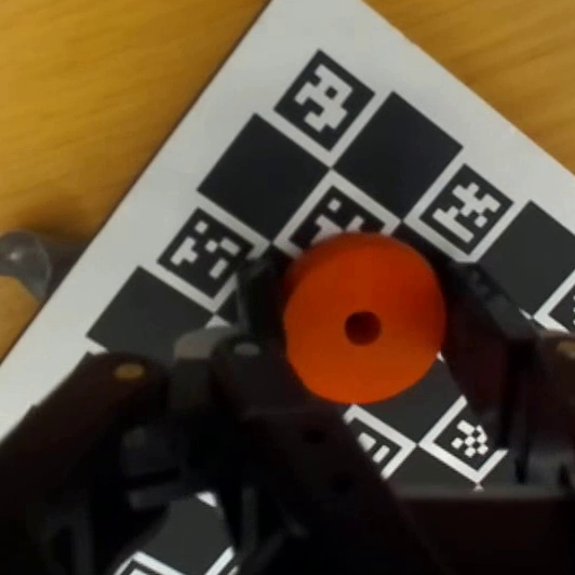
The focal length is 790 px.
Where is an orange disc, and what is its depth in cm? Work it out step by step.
Position in the image: (362, 306)
Endpoints: (365, 233), (365, 402)
Apparent size = 402 − 233 = 169 px
Physical size ≈ 3.4 cm
Distance = focal length × physical size / apparent size = 790 × 3.4 / 169 = 15.9 cm
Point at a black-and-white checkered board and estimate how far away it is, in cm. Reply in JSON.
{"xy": [333, 138], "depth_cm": 16.1}
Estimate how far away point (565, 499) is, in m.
0.095
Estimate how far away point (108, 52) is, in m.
0.173
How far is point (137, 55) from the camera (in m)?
0.173
